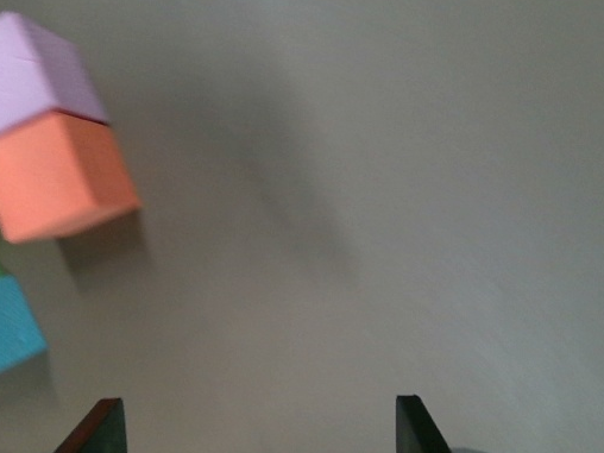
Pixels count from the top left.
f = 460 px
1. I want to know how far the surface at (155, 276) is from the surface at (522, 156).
0.255 m.
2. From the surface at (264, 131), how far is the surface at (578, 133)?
0.195 m.
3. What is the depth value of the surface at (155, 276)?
0.320 m.
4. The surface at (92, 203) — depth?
0.265 m.
